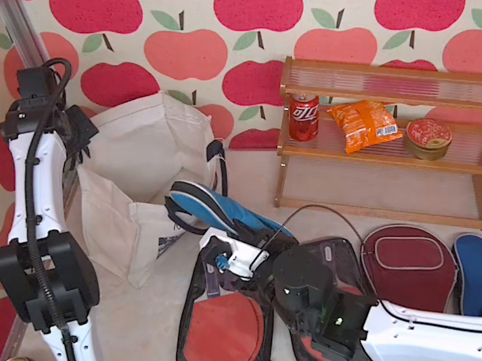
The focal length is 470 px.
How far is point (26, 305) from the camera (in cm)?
58.6
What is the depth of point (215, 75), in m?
1.097
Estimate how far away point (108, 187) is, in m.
0.857
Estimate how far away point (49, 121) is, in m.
0.667
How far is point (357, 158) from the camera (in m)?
1.002
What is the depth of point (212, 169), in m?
0.904
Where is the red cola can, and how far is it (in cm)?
(303, 107), 96.4 cm
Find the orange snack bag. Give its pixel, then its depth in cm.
(363, 125), 100.5 cm
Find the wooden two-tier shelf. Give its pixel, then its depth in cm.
(376, 116), 101.4 cm
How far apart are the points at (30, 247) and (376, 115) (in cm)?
72.8
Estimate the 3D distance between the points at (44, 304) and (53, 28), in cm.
66.4
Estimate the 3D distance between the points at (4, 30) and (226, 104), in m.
0.493
